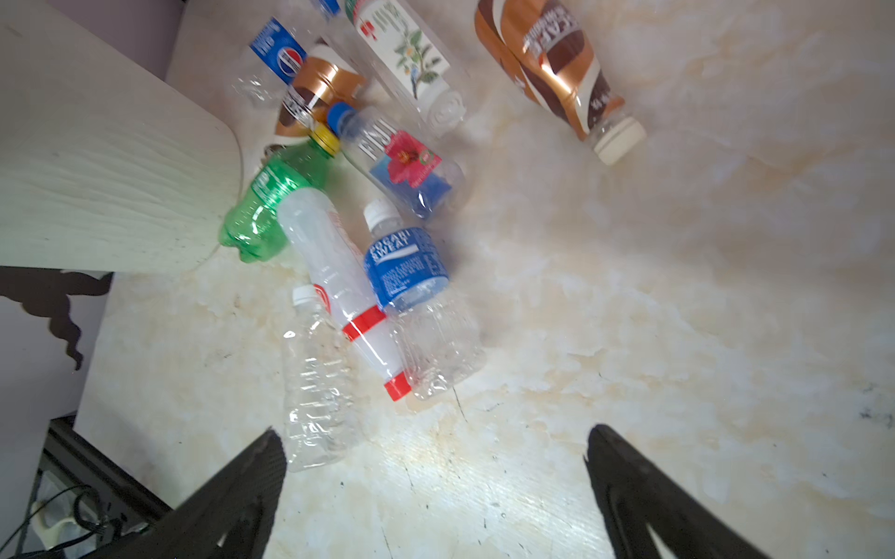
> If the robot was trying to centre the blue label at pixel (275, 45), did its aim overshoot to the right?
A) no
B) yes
B
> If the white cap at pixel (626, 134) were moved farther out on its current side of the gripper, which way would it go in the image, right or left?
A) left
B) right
B
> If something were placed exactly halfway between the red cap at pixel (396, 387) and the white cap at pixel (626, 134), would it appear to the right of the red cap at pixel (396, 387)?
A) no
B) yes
B
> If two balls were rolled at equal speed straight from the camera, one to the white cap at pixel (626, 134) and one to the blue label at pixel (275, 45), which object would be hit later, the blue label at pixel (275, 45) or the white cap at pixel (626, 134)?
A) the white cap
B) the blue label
B
